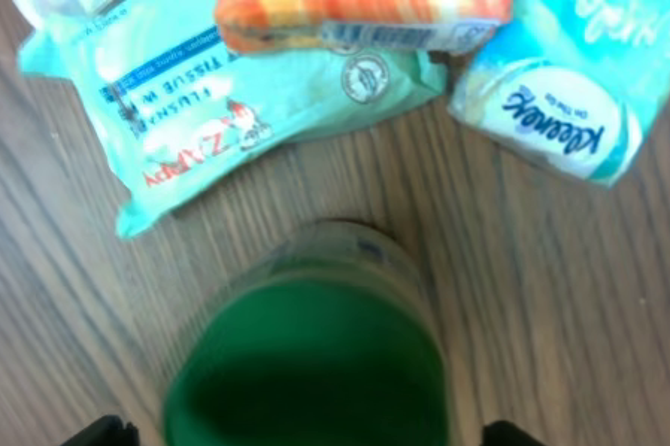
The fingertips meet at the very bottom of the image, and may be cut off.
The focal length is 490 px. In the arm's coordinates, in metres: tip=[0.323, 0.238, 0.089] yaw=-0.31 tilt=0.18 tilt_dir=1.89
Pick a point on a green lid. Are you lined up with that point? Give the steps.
Green lid: at (308, 430)
Going straight down, the gripper lands at: (317, 444)
Error right in the picture ≈ -0.001 m
Error up in the picture ≈ 0.004 m
Picture right, in the arm's axes = (cos(yaw), sin(yaw)) = (cos(-0.31), sin(-0.31)) = (0.952, -0.305)
Picture up, in the arm's axes = (-sin(yaw), cos(yaw)) = (0.305, 0.952)
Move = error right · picture right + error up · picture up = -0.001 · (0.952, -0.305) + 0.004 · (0.305, 0.952) = (0.000, 0.004) m
Goal = tip + move = (0.323, 0.238) + (0.000, 0.004) = (0.323, 0.242) m
Length of the move = √(0.000² + 0.004²) = 0.004 m
Lined up (within 0.02 m)? 0.004 < 0.02, so yes
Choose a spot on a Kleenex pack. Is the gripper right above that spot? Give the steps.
Kleenex pack: at (566, 87)
Going straight down, the gripper lands at: (317, 444)
Error right in the picture ≈ 0.061 m
Error up in the picture ≈ 0.071 m
Picture right, in the arm's axes = (cos(yaw), sin(yaw)) = (cos(-0.31), sin(-0.31)) = (0.952, -0.305)
Picture up, in the arm's axes = (-sin(yaw), cos(yaw)) = (0.305, 0.952)
Move = error right · picture right + error up · picture up = 0.061 · (0.952, -0.305) + 0.071 · (0.305, 0.952) = (0.080, 0.049) m
Goal = tip + move = (0.323, 0.238) + (0.080, 0.049) = (0.403, 0.287) m
Length of the move = √(0.080² + 0.049²) = 0.094 m
Lined up (within 0.02 m)? 0.094 ≥ 0.02, so no
